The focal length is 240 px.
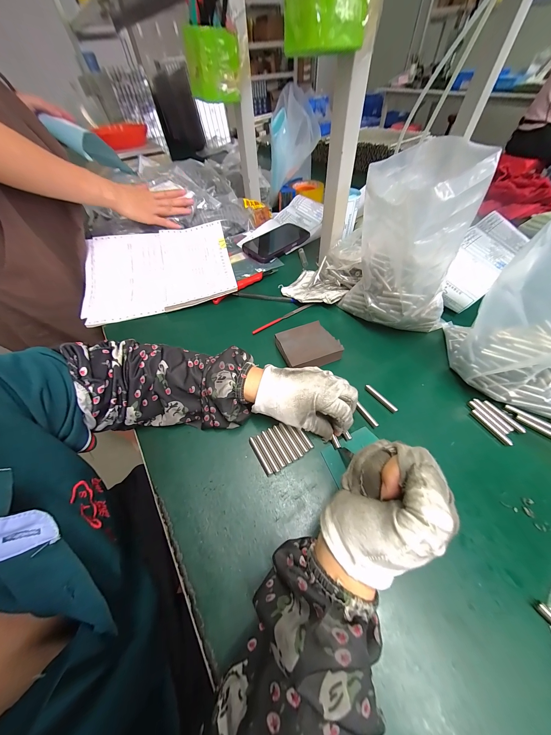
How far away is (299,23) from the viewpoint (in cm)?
24.8

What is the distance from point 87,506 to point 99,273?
1.544ft

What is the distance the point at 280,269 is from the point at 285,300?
0.11 meters

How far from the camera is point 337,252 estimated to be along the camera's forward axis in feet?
1.41

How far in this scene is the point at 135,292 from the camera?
1.552 ft

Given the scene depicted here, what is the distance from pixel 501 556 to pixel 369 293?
1.058 feet

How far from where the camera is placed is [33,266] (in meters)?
0.44

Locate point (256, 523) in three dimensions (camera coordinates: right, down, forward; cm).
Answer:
(-1.9, 15.7, 23.7)

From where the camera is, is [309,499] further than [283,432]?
No

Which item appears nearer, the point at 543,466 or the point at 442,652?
the point at 442,652

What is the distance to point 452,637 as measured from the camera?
0.609 feet

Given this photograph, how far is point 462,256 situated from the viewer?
0.38m

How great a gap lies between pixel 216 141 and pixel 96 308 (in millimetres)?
1503

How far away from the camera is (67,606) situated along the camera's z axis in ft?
0.50

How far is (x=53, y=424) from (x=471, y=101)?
33.23 inches

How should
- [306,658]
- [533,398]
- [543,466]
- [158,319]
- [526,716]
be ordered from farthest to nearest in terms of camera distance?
[158,319] → [533,398] → [543,466] → [526,716] → [306,658]

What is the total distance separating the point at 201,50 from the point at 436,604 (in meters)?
0.78

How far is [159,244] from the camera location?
20.73 inches

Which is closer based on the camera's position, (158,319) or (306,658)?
(306,658)

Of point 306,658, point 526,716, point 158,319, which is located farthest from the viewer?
point 158,319

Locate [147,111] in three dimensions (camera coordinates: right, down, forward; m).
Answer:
(-0.639, -1.272, 1.172)

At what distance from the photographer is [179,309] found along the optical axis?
1.446ft

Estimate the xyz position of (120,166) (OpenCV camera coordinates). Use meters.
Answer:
(-0.484, -0.626, 0.736)
